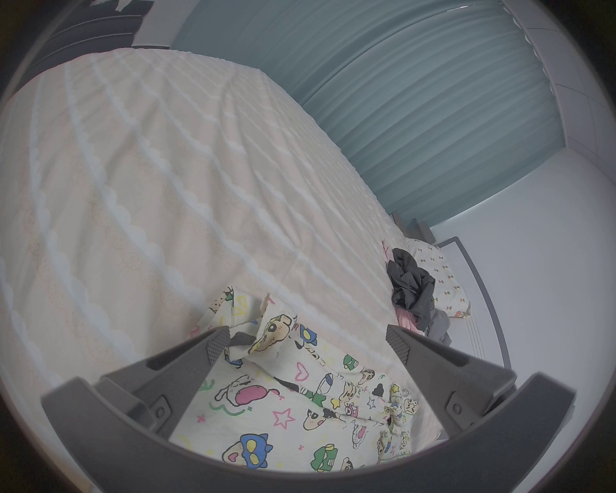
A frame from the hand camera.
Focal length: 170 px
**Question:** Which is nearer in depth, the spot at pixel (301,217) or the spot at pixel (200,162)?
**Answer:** the spot at pixel (200,162)

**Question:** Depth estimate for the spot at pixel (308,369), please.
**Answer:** about 6.5 in

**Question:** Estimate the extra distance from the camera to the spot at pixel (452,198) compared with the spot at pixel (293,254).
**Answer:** about 39.0 in

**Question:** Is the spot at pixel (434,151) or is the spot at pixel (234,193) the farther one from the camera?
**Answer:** the spot at pixel (434,151)

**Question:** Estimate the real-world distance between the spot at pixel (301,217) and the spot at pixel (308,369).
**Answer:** about 10.2 in

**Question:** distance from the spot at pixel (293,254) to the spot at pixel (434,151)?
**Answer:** about 61.4 in

